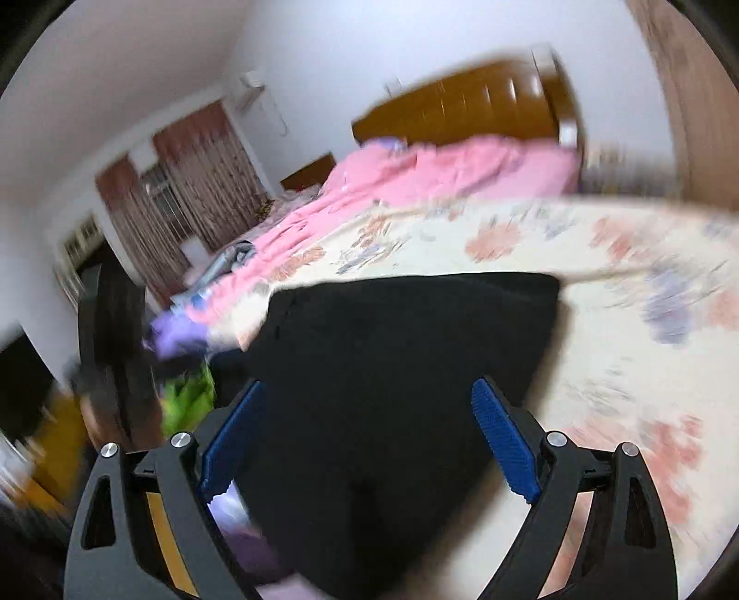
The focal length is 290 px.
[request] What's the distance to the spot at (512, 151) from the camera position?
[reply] 42in
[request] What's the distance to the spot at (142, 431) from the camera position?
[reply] 8in
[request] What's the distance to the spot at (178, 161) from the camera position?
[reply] 121in
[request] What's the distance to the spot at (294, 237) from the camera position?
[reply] 46in
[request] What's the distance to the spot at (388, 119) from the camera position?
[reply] 73in
